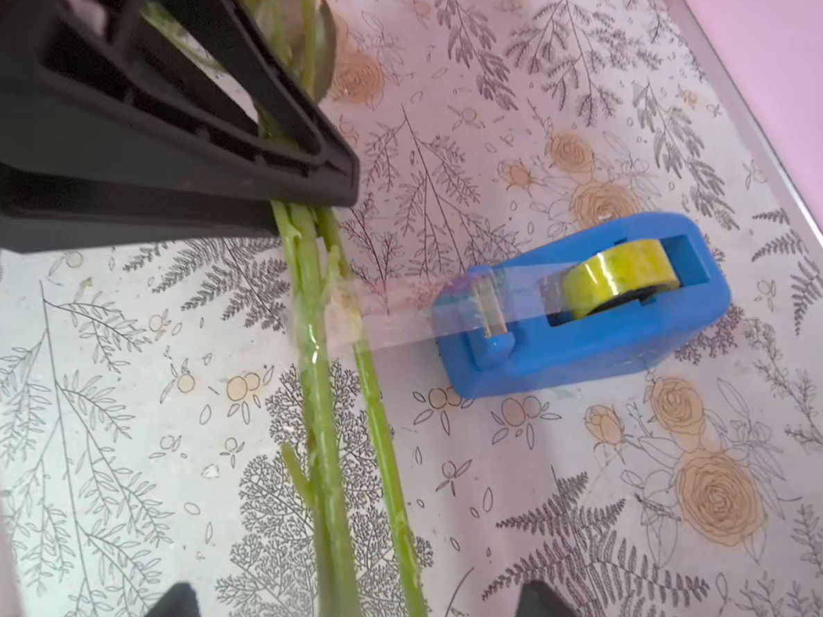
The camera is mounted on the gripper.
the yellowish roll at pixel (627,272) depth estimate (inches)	7.4
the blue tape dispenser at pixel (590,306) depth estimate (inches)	7.7
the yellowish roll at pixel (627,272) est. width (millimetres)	21
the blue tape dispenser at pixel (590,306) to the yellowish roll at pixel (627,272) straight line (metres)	0.018
